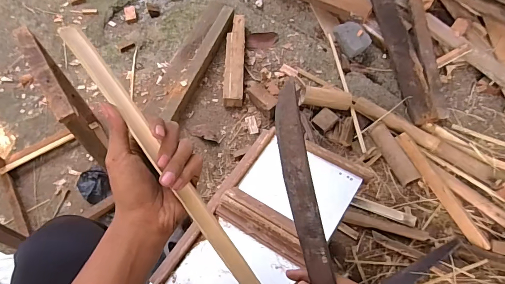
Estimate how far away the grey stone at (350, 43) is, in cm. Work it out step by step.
Opposite edges: (343, 23), (362, 54)
True size ≈ 11.9 cm
Size in pixels = sqrt((362 - 343)^2 + (54 - 23)^2) = 36 px
Focal length ≈ 330 px
Distance = focal length * true size / size in pixels = 330 * 11.9 / 36 = 109.1 cm
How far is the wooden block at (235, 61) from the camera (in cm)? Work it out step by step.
Opposite edges: (235, 14), (232, 108)
True size ≈ 29.9 cm
Size in pixels = sqrt((235 - 232)^2 + (108 - 14)^2) = 94 px
Distance = focal length * true size / size in pixels = 330 * 29.9 / 94 = 105.0 cm
